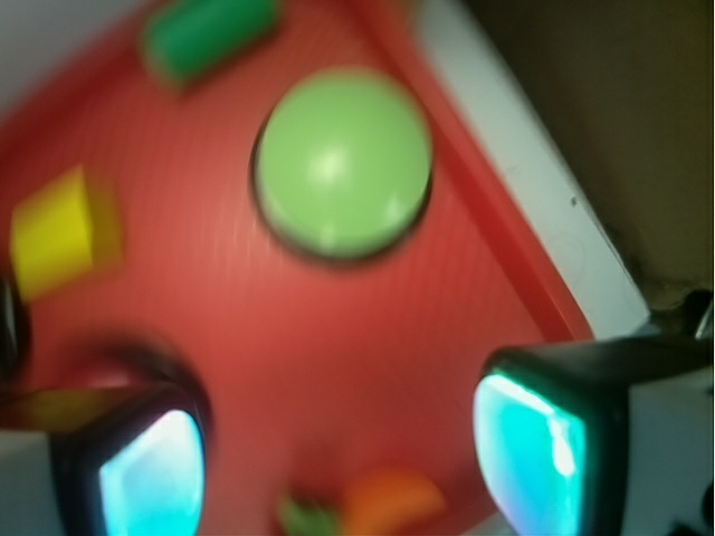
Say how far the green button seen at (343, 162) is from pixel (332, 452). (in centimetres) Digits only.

14.0

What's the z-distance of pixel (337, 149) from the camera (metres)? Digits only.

0.154

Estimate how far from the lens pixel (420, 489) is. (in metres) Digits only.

0.181

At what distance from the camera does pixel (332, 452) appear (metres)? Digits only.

0.183

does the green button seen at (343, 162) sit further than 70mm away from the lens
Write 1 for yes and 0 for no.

1

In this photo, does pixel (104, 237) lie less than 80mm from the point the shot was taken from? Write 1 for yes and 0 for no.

0

